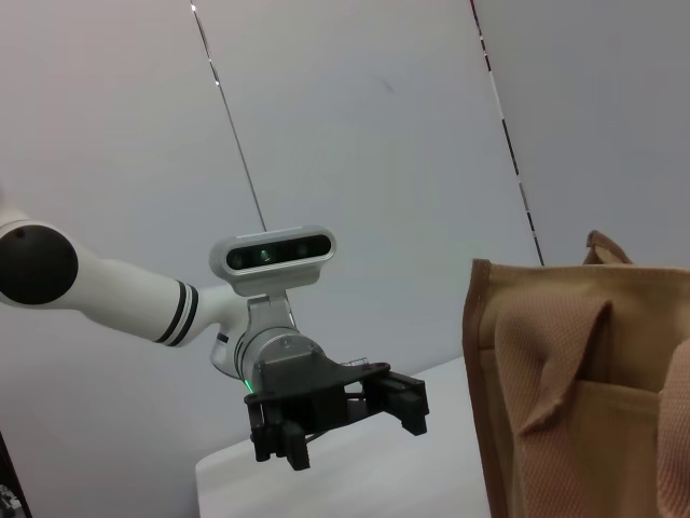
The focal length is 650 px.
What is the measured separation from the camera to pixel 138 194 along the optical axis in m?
0.879

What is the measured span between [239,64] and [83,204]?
28.3 cm

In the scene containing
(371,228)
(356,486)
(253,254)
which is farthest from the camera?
(371,228)

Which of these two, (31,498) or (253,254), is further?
(31,498)

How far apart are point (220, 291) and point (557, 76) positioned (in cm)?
56.4

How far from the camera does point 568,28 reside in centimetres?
85.3

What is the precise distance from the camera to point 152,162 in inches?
34.74

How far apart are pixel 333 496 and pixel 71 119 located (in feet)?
1.892

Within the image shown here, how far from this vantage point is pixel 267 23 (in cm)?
91.9

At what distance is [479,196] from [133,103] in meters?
0.522

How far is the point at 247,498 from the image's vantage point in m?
0.746

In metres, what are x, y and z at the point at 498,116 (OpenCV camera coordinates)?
(0.228, -0.226, 1.024)

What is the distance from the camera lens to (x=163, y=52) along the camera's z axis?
2.897 ft

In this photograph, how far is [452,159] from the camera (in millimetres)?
1005

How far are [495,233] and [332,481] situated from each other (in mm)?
486

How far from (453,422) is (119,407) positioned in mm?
441

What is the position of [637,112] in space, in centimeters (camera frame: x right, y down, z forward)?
(34.3, -17.8, 79.4)

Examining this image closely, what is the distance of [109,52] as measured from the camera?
0.866 meters

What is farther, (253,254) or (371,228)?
(371,228)

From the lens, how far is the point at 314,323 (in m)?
0.951

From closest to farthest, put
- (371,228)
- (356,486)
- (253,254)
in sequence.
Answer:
(253,254) → (356,486) → (371,228)

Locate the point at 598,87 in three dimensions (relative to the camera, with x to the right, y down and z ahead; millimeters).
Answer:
(313, -220, 838)
